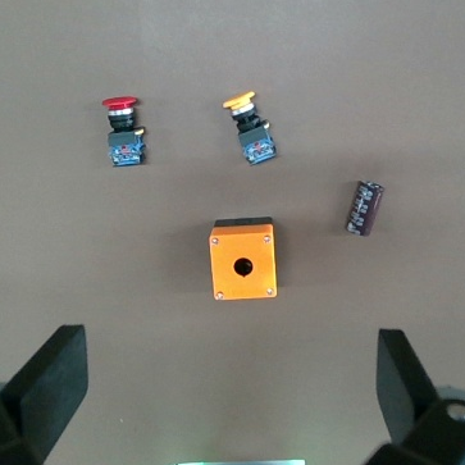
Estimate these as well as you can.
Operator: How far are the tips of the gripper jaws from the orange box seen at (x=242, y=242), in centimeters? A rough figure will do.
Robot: About 40 centimeters straight-line.
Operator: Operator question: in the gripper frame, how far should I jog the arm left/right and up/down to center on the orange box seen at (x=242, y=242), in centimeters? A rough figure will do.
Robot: You'd move 2 centimeters left and 8 centimeters down.
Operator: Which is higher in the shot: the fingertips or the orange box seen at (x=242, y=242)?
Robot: In the shot, the orange box seen at (x=242, y=242) appears higher than the fingertips.
